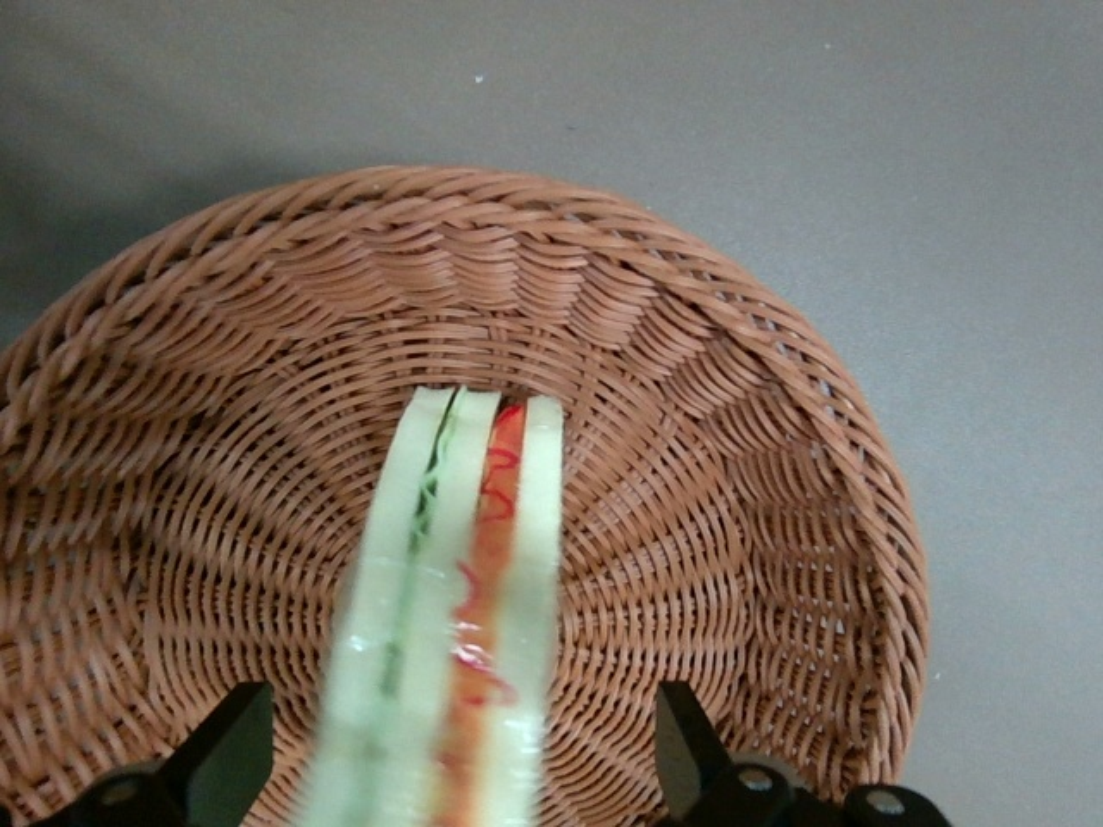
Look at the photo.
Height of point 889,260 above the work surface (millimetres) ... 0
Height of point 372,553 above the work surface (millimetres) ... 66
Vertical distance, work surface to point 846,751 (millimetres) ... 42
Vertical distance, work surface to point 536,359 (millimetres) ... 16
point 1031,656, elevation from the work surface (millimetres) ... 0
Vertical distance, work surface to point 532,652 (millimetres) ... 73
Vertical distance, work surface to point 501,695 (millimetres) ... 79
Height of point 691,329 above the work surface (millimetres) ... 40
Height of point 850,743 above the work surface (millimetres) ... 42
